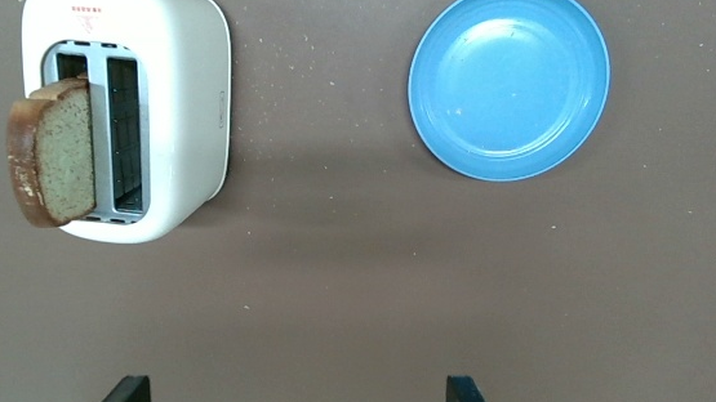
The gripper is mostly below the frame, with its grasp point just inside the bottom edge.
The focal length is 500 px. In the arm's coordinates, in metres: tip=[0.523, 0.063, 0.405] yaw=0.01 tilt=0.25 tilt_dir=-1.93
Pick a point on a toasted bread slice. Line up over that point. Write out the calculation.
Toasted bread slice: at (50, 124)
Where the gripper would land: (356, 134)
Error right in the picture ≈ -0.208 m
Error up in the picture ≈ 0.052 m
Picture right, in the arm's axes = (cos(yaw), sin(yaw)) = (cos(0.01), sin(0.01)) = (1.000, 0.010)
Picture up, in the arm's axes = (-sin(yaw), cos(yaw)) = (-0.010, 1.000)
Move = error right × picture right + error up × picture up = -0.208 × (1.000, 0.010) + 0.052 × (-0.010, 1.000) = (-0.209, 0.050) m
New position = tip + move = (0.523, 0.063) + (-0.209, 0.050) = (0.314, 0.113) m
Distance to move = √((-0.209)² + 0.050²) = 0.215 m
Lined up before moving (within 0.02 m)? 0.215 ≥ 0.02, so no
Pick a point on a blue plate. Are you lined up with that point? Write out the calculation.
Blue plate: at (510, 70)
Where the gripper would land: (356, 134)
Error right in the picture ≈ 0.159 m
Error up in the picture ≈ 0.068 m
Picture right, in the arm's axes = (cos(yaw), sin(yaw)) = (cos(0.01), sin(0.01)) = (1.000, 0.010)
Picture up, in the arm's axes = (-sin(yaw), cos(yaw)) = (-0.010, 1.000)
Move = error right × picture right + error up × picture up = 0.159 × (1.000, 0.010) + 0.068 × (-0.010, 1.000) = (0.158, 0.070) m
New position = tip + move = (0.523, 0.063) + (0.158, 0.070) = (0.681, 0.133) m
Distance to move = √(0.158² + 0.070²) = 0.173 m
Lined up (within 0.02 m)? 0.173 ≥ 0.02, so no
